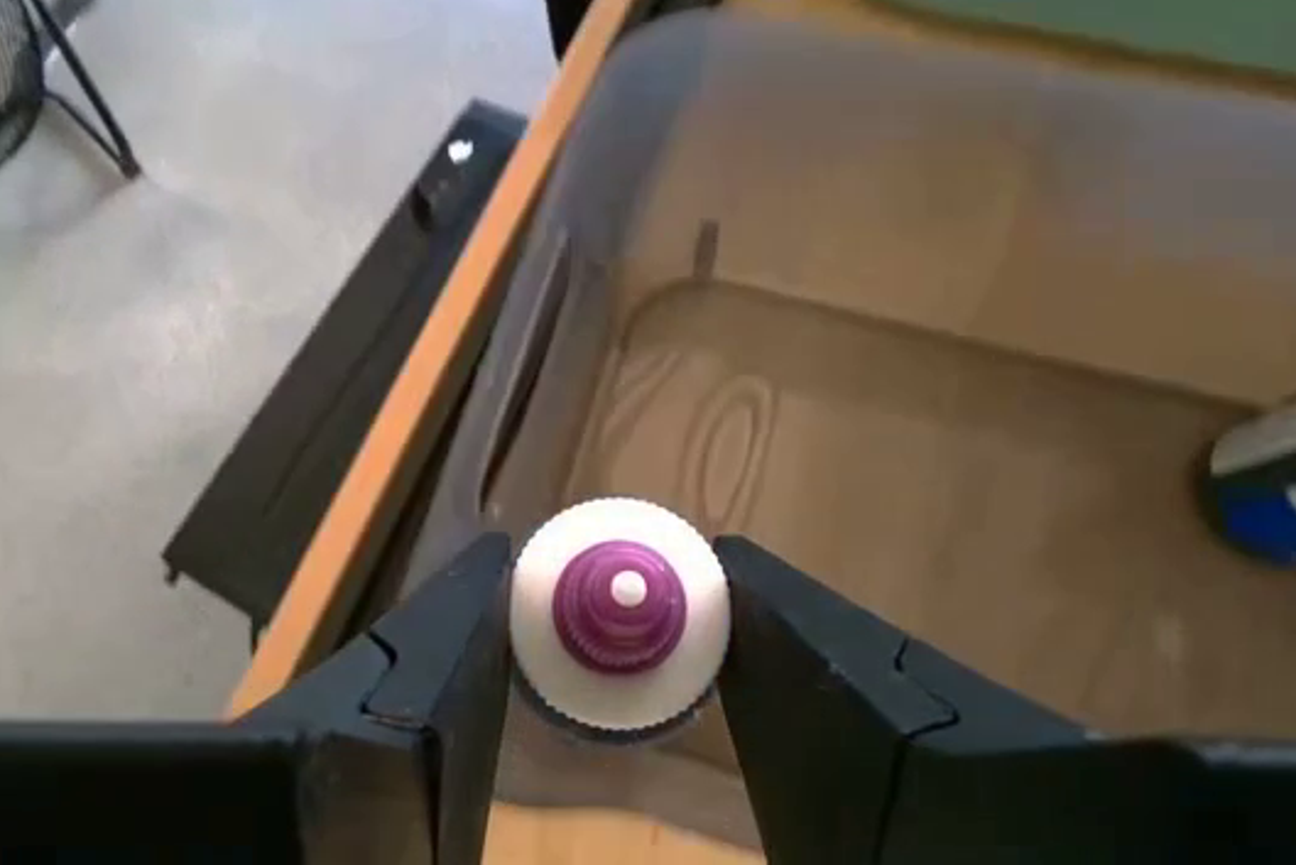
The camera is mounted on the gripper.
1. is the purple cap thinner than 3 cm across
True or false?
True
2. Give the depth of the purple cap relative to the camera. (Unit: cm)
9.0 cm
